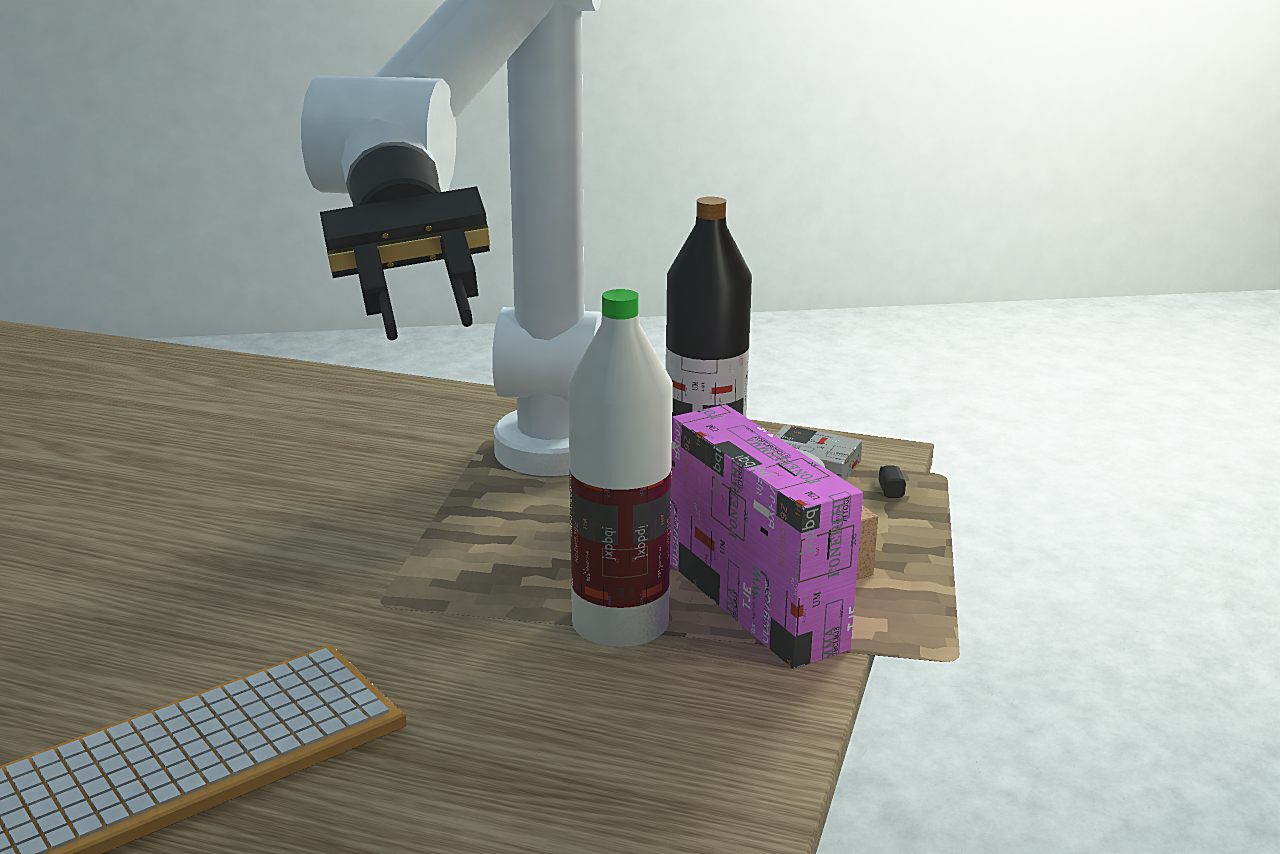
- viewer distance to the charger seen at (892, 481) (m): 1.49
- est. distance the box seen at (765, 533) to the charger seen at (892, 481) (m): 0.33
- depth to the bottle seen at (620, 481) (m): 1.16
